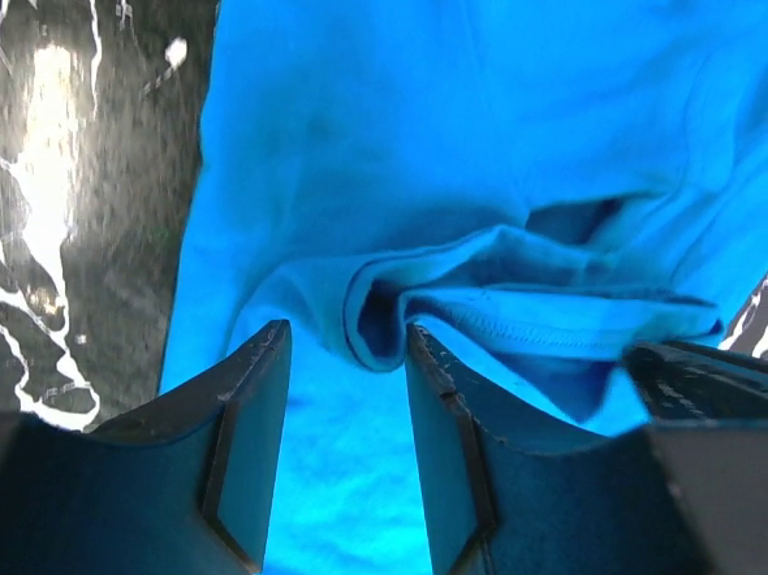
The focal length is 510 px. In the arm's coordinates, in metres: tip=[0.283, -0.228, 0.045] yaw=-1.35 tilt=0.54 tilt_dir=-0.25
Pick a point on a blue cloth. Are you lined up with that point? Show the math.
Blue cloth: pixel (505, 154)
Spot straight below the gripper: (342, 330)
Offset right in the image ~ 0.058 m
Offset up in the image ~ 0.048 m
Image right, in the arm's axes = (cos(yaw), sin(yaw)) = (cos(-1.35), sin(-1.35)) = (0.219, -0.976)
Image up, in the arm's axes = (-sin(yaw), cos(yaw)) = (0.976, 0.219)
Move = offset right * image right + offset up * image up = 0.058 * (0.219, -0.976) + 0.048 * (0.976, 0.219) = (0.060, -0.046) m
New position = tip + move = (0.283, -0.228) + (0.060, -0.046) = (0.343, -0.274) m
Length of the move = sqrt(0.060**2 + (-0.046)**2) = 0.076 m
Lined up (within 0.02 m)? 0.076 >= 0.02, so no
